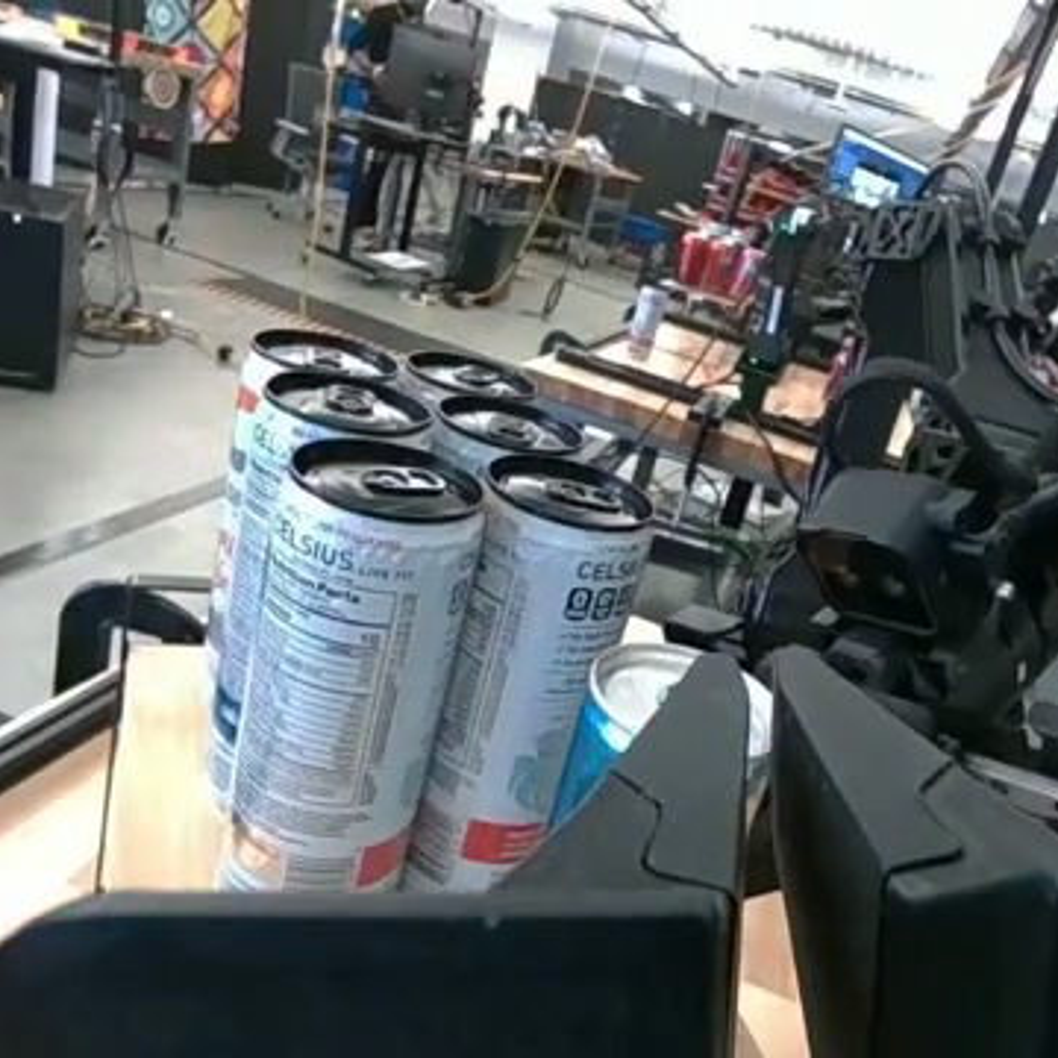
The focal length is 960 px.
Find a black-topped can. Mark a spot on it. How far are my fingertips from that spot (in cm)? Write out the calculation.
Where the fingertips would meet: pixel (749, 703), depth ≈ 11.0 cm
Black-topped can: pixel (442, 377), depth ≈ 38.4 cm
Forward = object depth - fingertip depth = 38.4 - 11.0 = 27.4 cm
Right of the fingertips ≈ -9.8 cm
Down from the fingertips ≈ -8.3 cm
Total distance = √(forward² + right² + down²) = √(27.4² + (-9.8)² + (-8.3)²) = 30.3 cm
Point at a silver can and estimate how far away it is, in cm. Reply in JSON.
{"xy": [318, 407], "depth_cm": 31.0}
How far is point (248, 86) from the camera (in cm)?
593.5
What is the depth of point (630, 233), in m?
5.513
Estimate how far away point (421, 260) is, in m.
5.687
